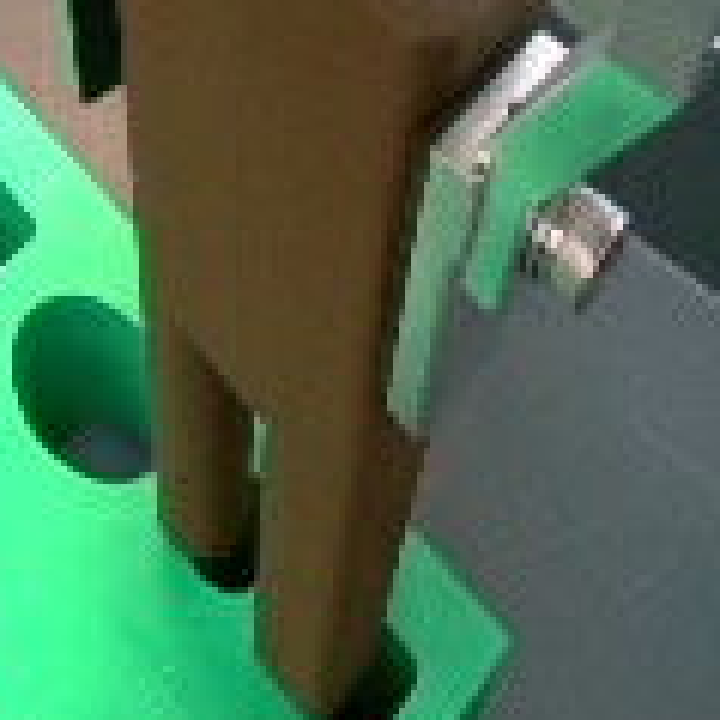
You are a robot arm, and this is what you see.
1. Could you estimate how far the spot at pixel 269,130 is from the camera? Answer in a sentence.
The camera is 126 mm from the spot at pixel 269,130.
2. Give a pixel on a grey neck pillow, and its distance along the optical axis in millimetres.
I can't tell, because I don't see any grey neck pillow.
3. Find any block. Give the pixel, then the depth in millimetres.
305,178, 125 mm
